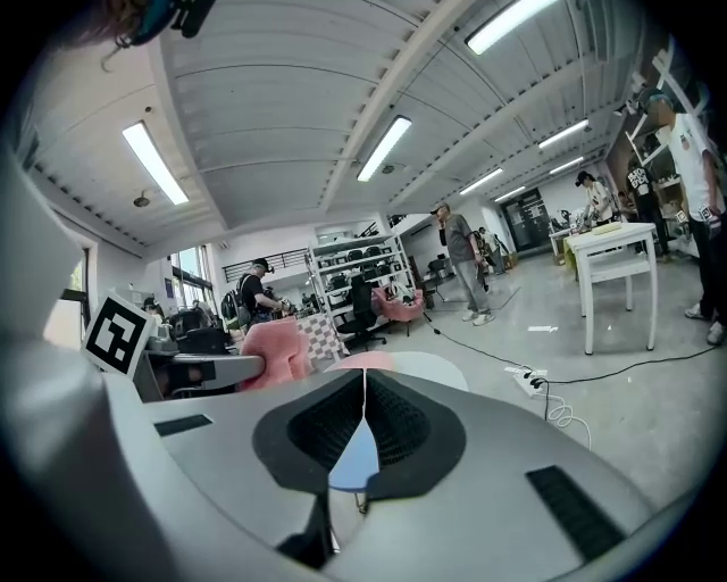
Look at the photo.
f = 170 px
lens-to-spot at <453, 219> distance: 2.02 m
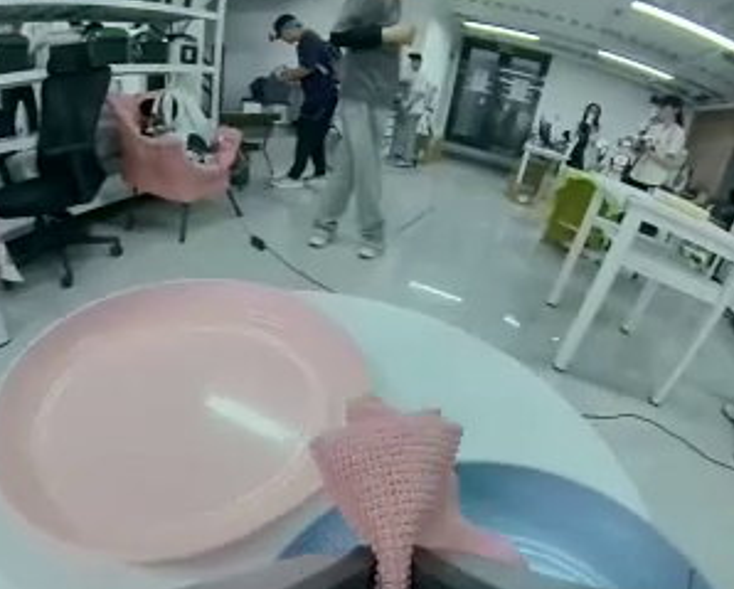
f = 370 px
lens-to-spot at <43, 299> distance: 1.45 m
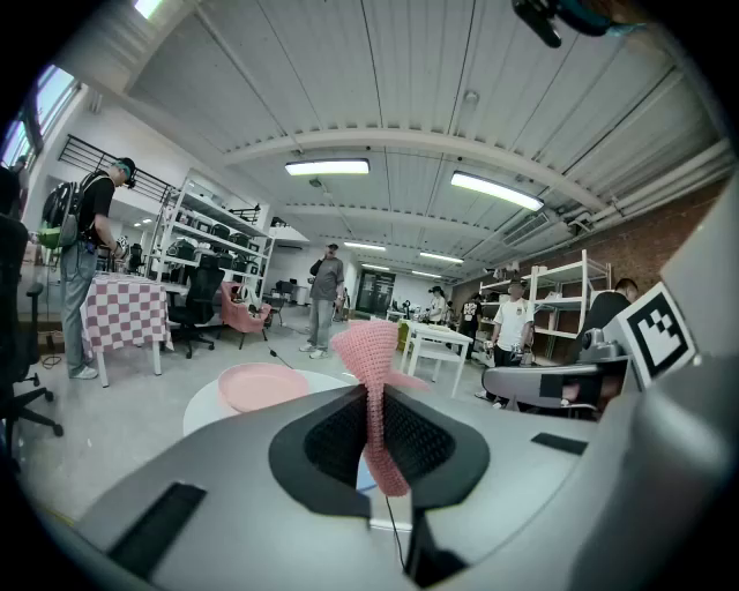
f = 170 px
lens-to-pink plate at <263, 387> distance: 0.43 m
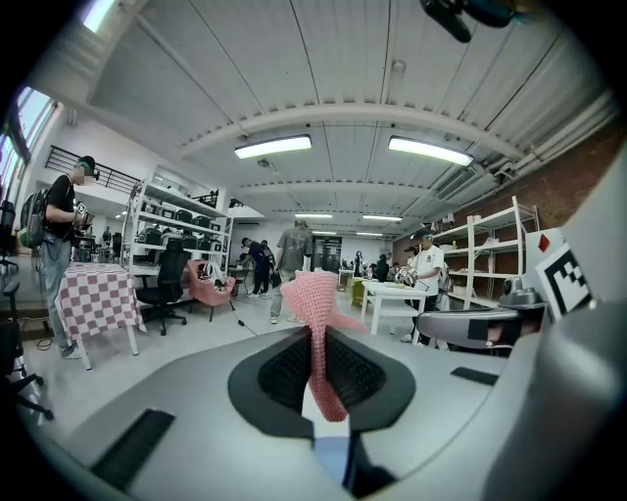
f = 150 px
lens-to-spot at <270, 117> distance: 1.50 m
